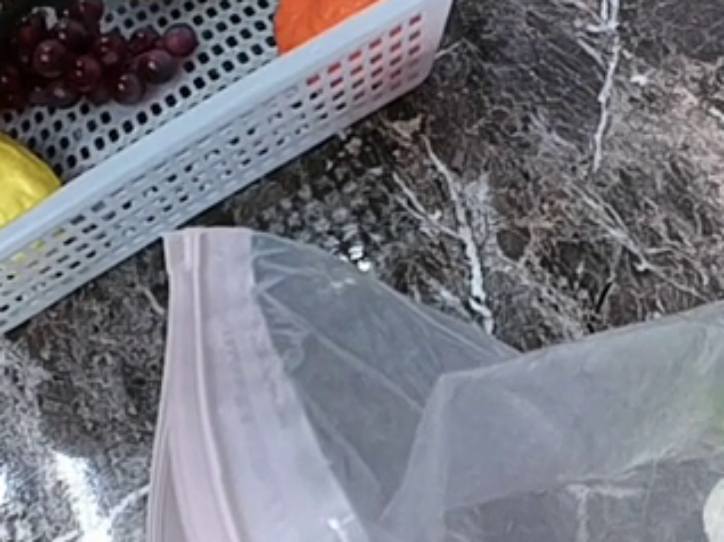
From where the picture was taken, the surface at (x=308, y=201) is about 39 cm away.
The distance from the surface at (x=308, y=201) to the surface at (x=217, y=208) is 5 cm.
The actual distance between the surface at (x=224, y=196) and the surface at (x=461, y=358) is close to 15 cm.
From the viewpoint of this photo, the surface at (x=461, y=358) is 32 cm away.
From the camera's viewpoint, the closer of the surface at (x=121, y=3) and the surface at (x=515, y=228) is the surface at (x=515, y=228).
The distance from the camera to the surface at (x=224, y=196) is 38 cm.
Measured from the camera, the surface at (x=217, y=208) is 39 cm away.
